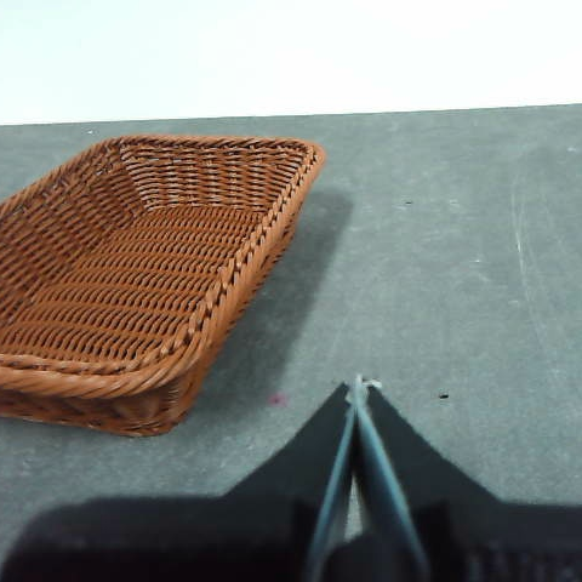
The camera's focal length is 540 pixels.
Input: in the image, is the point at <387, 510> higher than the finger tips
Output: No.
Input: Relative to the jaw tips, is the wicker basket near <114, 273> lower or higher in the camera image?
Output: Higher.
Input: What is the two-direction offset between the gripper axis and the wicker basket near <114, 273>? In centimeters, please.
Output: Left 16.9 cm, then down 5.3 cm.
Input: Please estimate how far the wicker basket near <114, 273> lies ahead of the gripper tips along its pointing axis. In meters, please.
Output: About 0.239 m.
